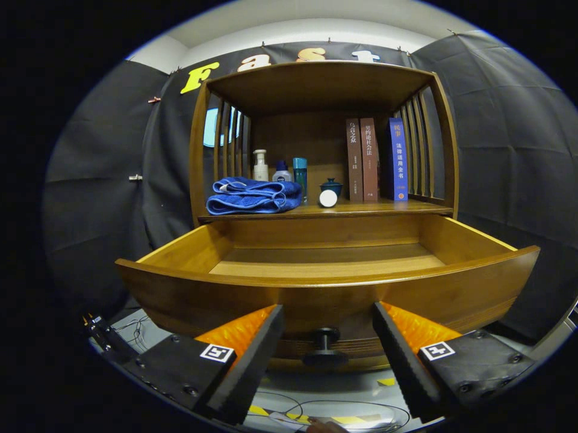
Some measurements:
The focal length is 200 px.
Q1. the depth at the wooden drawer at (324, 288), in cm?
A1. 13.2

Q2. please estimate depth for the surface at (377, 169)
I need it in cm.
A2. 52.0

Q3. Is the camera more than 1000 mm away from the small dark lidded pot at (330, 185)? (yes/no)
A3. no

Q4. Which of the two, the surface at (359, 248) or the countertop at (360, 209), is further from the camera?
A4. surface at (359, 248)

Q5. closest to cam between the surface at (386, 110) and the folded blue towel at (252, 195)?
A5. folded blue towel at (252, 195)

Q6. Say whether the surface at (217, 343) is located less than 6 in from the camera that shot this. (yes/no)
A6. yes

